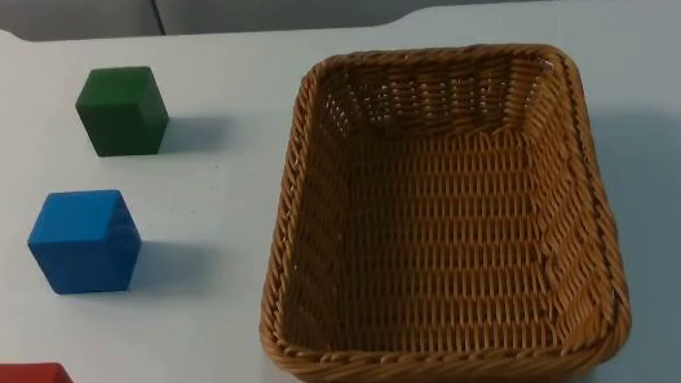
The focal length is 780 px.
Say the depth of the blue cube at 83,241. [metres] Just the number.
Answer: 0.507
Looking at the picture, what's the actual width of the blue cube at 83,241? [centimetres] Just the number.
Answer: 7.6
